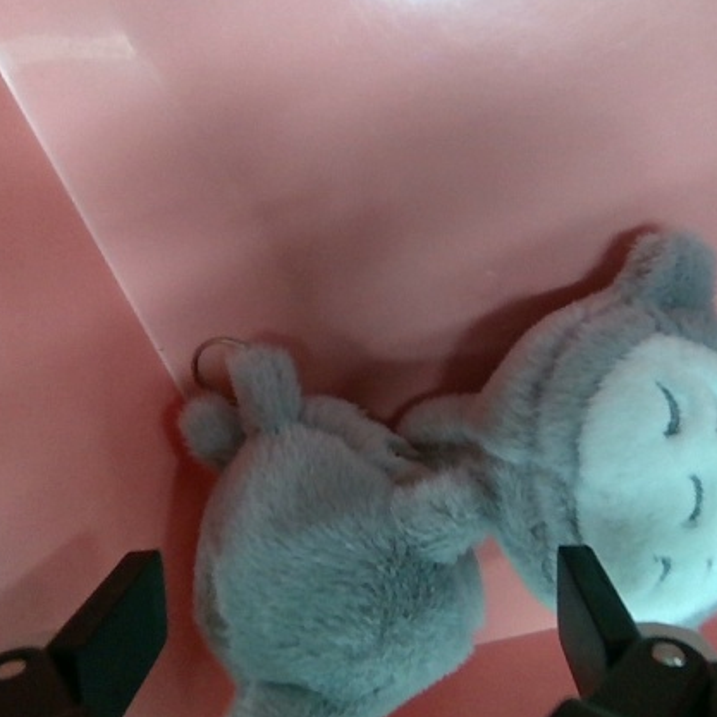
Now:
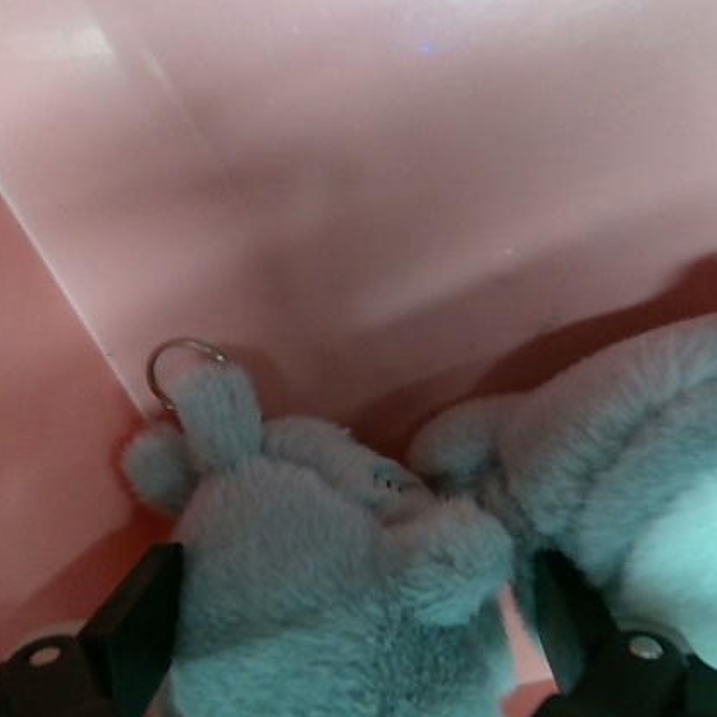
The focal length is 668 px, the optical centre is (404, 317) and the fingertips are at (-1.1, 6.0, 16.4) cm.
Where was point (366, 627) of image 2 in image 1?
[378, 558]
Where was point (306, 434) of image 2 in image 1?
[335, 409]
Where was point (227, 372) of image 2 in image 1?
[276, 353]
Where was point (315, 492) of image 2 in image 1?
[343, 454]
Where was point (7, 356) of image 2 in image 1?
[84, 347]
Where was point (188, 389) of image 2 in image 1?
[245, 364]
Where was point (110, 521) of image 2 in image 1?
[162, 471]
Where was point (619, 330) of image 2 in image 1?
[553, 305]
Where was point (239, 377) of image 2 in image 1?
[285, 358]
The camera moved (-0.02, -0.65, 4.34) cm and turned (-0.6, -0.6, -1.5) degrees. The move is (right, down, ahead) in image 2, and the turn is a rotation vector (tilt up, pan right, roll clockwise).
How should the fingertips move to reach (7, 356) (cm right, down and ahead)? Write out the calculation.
Same point in image 1: (84, 347)
Lens distortion: small
Without the rotation = (84, 347) rotated by (0.6, 0.6, 1.5) degrees = (92, 332)
Disparity in x = 92 - 7 = 85 px
Pixels from centre = 92 - 404 = -312 px
Depth = (focal length * move right - pixels from centre * move ahead) / disparity = (668 * (-0.02) - (-312) * 4.34) / 85 = (-13.36 - (-1354.08)) / 85 = 1340.72 / 85 = 15.8 cm
Right of the camera = (x - centre x) * depth / focal length = (7 - 404) * 15.8 / 668 = -9.4 cm
Down from the camera = (y - centre y) * depth / focal length = (356 - 317) * 15.8 / 668 = 0.9 cm
From the fingertips = (right, down, depth) - fingertips = (-9.4, 0.9, 15.8) - (-1.1, 6.0, 16.4) = (-8.3, -5.1, -0.6) cm
Between the fingers? no
